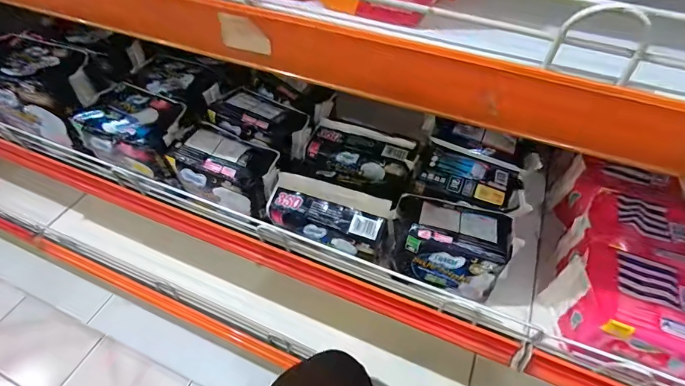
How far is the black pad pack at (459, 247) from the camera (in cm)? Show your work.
Edge pixels: (392, 221), (513, 251)
True size ≈ 13.7 cm
Size in pixels = √((513 − 392)² + (251 − 221)²) = 125 px
Focal length ≈ 390 px
Depth = focal length × true size ÷ size in pixels = 390 × 13.7 ÷ 125 = 42.7 cm
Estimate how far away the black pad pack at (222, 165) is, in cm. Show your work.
Edge pixels: (170, 147), (272, 188)
True size ≈ 13.5 cm
Size in pixels = √((272 − 170)² + (188 − 147)²) = 110 px
Depth = focal length × true size ÷ size in pixels = 390 × 13.5 ÷ 110 = 47.9 cm
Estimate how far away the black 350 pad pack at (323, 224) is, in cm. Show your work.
Edge pixels: (268, 199), (393, 236)
True size ≈ 15.0 cm
Size in pixels = √((393 − 268)² + (236 − 199)²) = 130 px
Depth = focal length × true size ÷ size in pixels = 390 × 15.0 ÷ 130 = 45.0 cm
